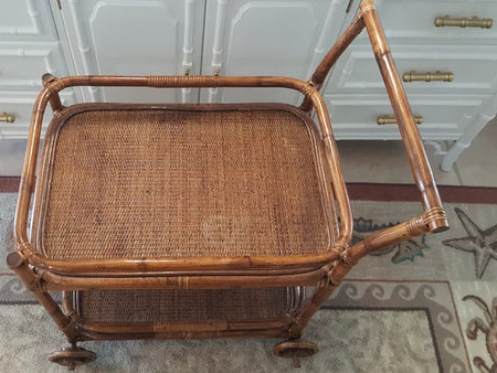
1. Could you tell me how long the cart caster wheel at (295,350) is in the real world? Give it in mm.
Probably 108 millimetres.
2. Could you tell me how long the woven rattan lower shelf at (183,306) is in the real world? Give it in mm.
Probably 572 millimetres.
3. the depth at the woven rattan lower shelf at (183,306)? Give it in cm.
It's 140.6 centimetres away.
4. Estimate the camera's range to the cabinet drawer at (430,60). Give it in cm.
Roughly 142.8 centimetres.
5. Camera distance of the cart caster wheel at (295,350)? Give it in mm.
The depth is 1388 millimetres.
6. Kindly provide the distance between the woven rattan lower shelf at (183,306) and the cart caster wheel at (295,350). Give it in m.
That's roughly 0.295 metres.
